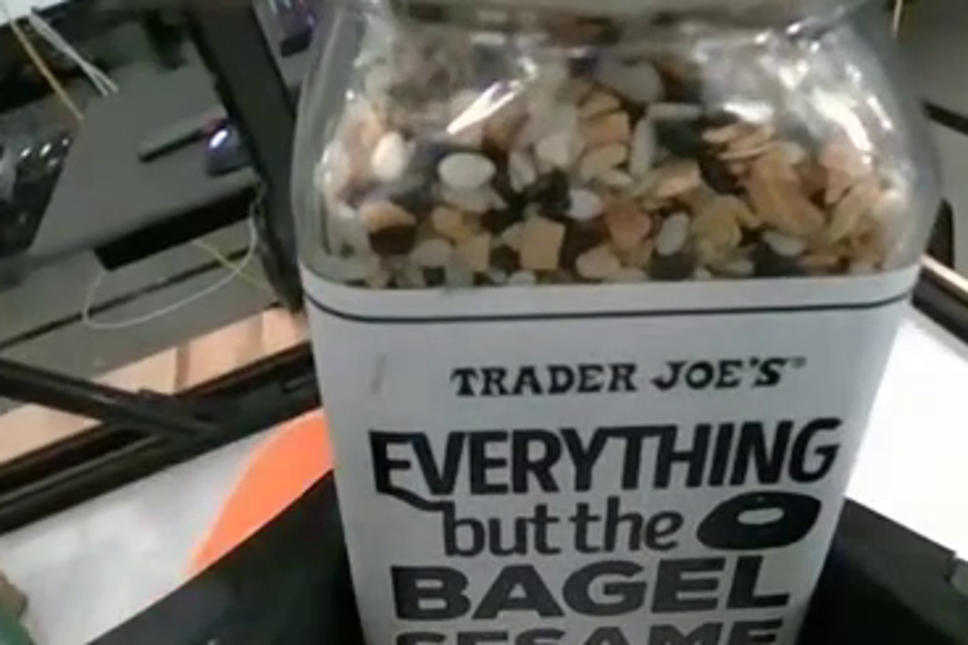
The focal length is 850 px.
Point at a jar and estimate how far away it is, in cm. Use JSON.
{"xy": [608, 319], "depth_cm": 5.9}
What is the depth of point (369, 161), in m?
0.056
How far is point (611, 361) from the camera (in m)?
0.061
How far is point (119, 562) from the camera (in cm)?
60.5
